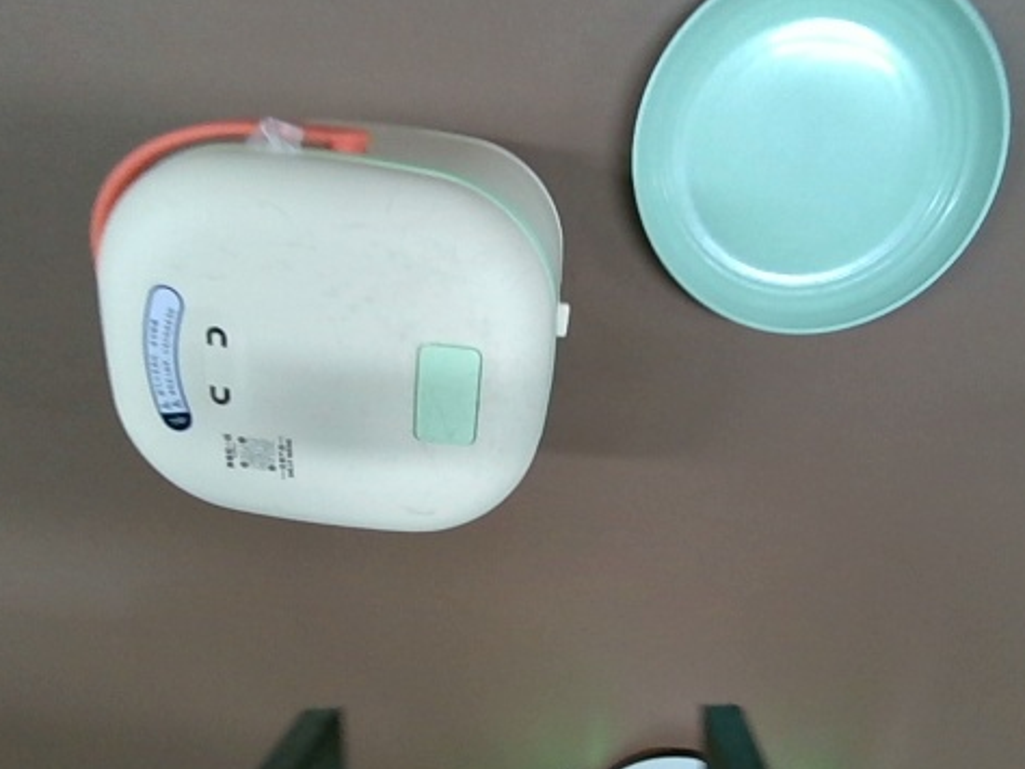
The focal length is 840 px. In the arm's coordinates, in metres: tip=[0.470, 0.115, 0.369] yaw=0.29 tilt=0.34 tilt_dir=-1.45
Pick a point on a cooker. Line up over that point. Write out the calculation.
Cooker: pixel (327, 331)
Going straight down, the gripper lands at: (603, 235)
Error right in the picture ~ -0.103 m
Error up in the picture ~ 0.006 m (as if seen from straight overhead; perspective puts the point's pixel below the landing spot)
Picture right, in the arm's axes = (cos(yaw), sin(yaw)) = (cos(0.29), sin(0.29)) = (0.958, 0.286)
Picture up, in the arm's axes = (-sin(yaw), cos(yaw)) = (-0.286, 0.958)
Move = error right * picture right + error up * picture up = -0.103 * (0.958, 0.286) + 0.006 * (-0.286, 0.958) = (-0.100, -0.024) m
Target = tip + move = (0.470, 0.115) + (-0.100, -0.024) = (0.370, 0.091) m
Distance to move = sqrt((-0.100)**2 + (-0.024)**2) = 0.103 m
Already lined up (within 0.02 m)? 0.103 >= 0.02, so no
